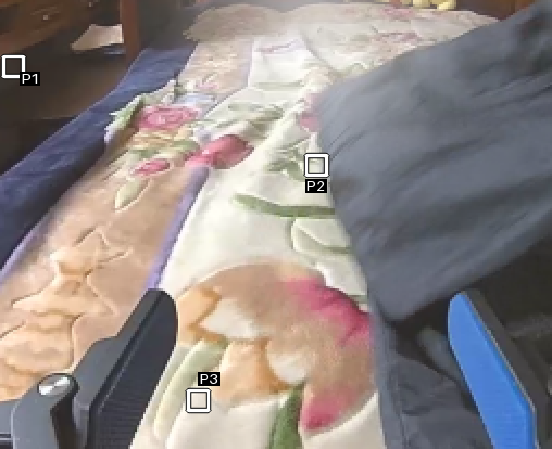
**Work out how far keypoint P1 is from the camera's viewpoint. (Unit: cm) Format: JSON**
{"result_cm": 120.6}

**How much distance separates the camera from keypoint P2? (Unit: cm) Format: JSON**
{"result_cm": 49.0}

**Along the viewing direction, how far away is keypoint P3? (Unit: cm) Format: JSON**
{"result_cm": 24.4}

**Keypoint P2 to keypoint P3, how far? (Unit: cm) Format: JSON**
{"result_cm": 31.3}

